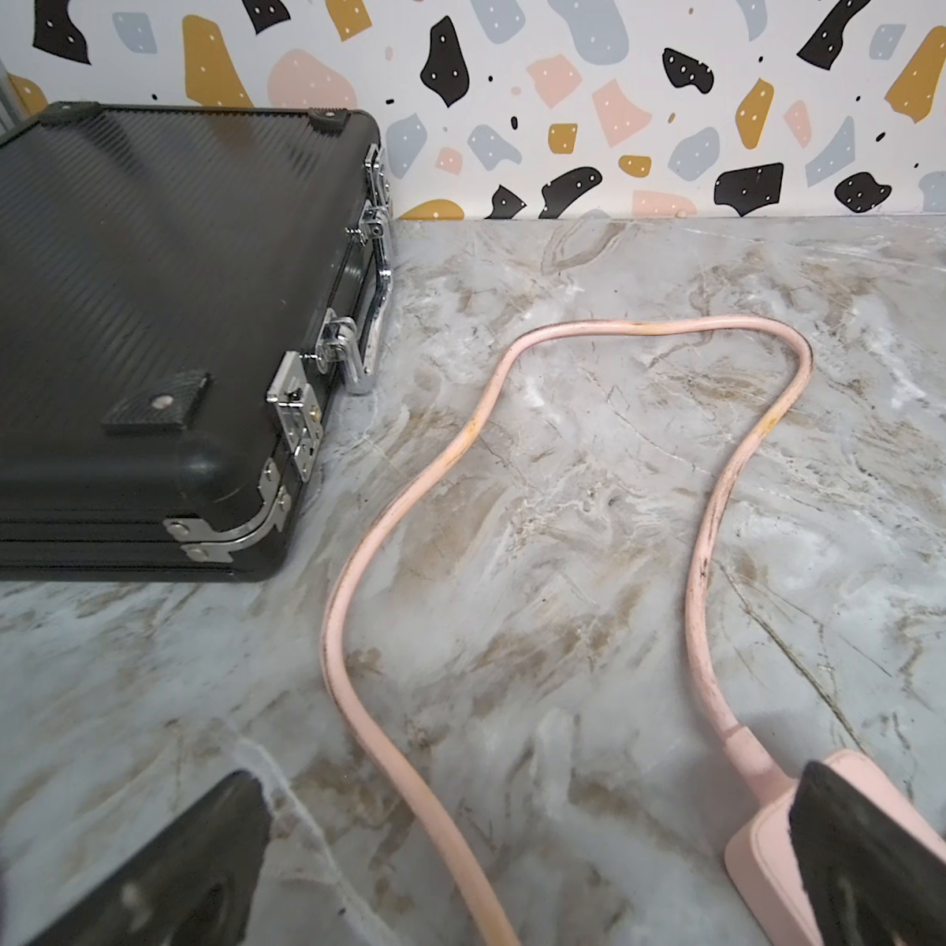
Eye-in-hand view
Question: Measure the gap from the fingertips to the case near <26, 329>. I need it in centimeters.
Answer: Distance is 22.5 cm.

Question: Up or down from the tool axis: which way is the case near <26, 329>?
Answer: Move up.

